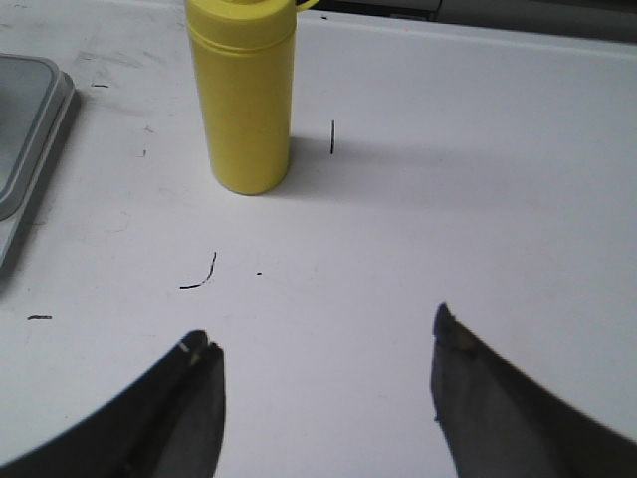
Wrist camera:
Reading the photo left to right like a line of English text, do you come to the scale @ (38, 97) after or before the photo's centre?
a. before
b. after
a
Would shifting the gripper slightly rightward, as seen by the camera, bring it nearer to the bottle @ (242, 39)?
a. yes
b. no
b
